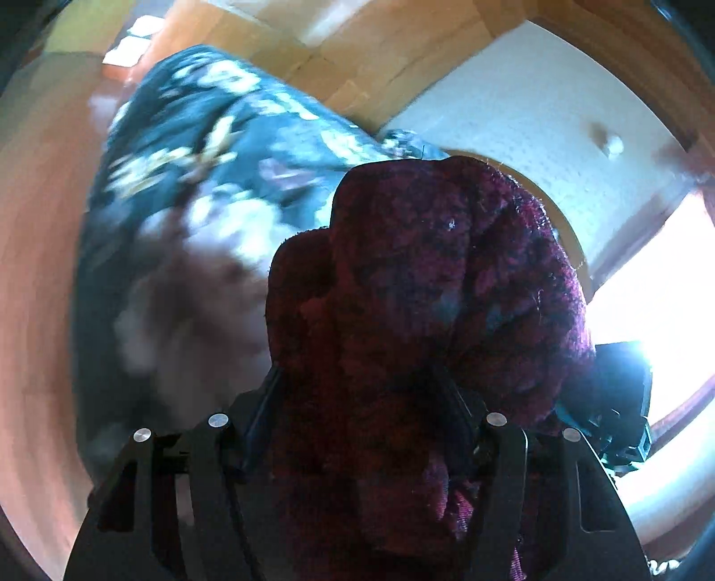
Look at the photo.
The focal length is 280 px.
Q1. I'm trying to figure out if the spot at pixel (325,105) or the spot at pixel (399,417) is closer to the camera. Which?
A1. The spot at pixel (399,417).

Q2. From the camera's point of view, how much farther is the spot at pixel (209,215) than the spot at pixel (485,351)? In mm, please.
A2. 133 millimetres.

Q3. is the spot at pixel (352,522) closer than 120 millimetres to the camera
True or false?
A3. True.

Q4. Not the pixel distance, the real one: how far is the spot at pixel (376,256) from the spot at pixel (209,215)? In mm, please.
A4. 222 millimetres.

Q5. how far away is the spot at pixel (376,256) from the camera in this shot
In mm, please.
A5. 107 millimetres.

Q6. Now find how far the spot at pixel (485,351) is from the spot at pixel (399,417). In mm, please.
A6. 49 millimetres.

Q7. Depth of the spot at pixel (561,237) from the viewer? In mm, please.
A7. 1384 millimetres.

